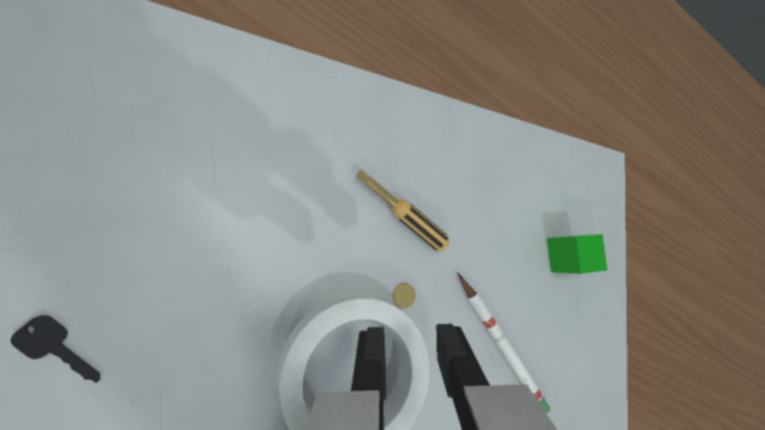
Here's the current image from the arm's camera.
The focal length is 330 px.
L/R offset from the jaws to the cube: Right 6.2in.
the key gripper-relative location: Left 7.8in, down 0.5in, forward 0.9in.
fingertips → the pen: 6.0in.
approach-axis distance from fingertips to the spot at pixel (x=318, y=346): 2.8in.
side shift to align with the spot at pixel (x=318, y=346): Left 2.3in.
